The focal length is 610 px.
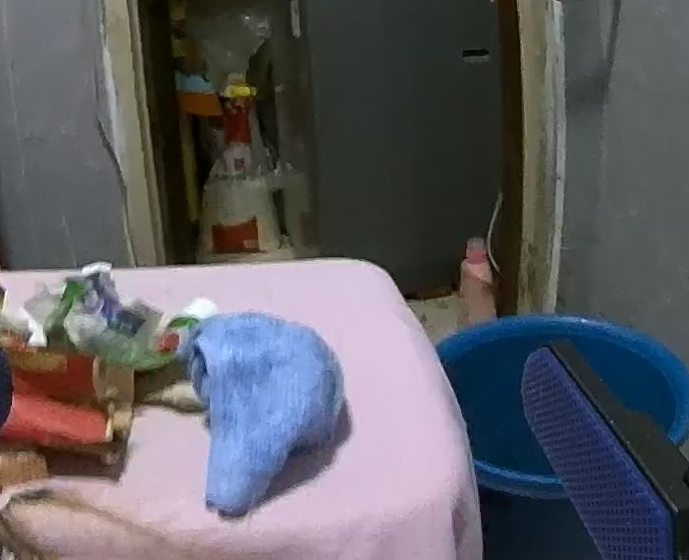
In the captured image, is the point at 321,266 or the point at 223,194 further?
the point at 223,194

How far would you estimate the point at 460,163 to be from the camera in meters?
1.43

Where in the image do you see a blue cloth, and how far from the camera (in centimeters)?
[267,398], 27.4 centimeters

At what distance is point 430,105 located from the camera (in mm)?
1360

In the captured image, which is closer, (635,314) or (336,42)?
(635,314)

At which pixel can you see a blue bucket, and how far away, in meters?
(502, 411), 0.678 meters

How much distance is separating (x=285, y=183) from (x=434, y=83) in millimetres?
655

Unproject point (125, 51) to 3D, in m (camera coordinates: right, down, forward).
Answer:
(-0.334, -0.347, 0.851)

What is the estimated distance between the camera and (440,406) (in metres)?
0.33

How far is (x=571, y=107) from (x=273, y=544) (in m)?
0.98

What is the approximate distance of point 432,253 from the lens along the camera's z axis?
1503mm

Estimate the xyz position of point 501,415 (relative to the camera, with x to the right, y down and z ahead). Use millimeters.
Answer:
(181, 158, 679)

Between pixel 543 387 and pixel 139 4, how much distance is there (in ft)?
3.28

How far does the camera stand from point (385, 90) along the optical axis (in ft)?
4.34

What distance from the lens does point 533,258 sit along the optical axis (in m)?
1.15

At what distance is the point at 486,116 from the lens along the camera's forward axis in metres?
1.40

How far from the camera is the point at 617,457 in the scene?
0.08 metres

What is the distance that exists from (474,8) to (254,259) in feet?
3.22

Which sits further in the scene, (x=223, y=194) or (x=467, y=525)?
(x=223, y=194)
